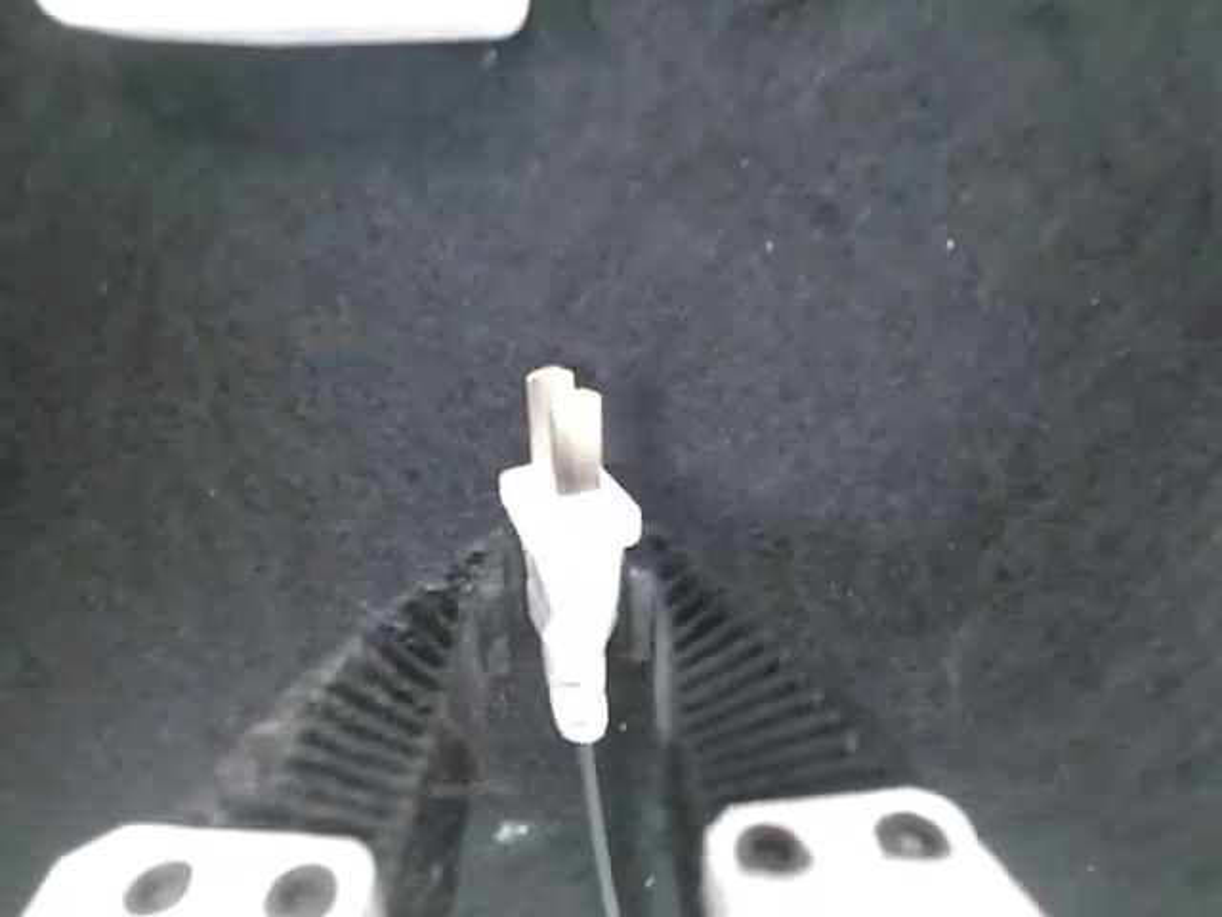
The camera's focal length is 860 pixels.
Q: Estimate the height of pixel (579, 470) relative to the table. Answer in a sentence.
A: Measured up from the table, pixel (579, 470) is at 1.8 centimetres.
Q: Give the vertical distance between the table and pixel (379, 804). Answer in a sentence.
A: Pixel (379, 804) is 5.1 centimetres above the table.
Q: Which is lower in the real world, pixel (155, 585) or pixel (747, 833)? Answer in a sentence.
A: Of pixel (155, 585) and pixel (747, 833), pixel (155, 585) is lower.
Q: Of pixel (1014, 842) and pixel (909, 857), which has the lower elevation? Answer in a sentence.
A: The one that's lower is pixel (1014, 842).
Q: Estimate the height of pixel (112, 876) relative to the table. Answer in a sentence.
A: Measured up from the table, pixel (112, 876) is at 6.1 centimetres.
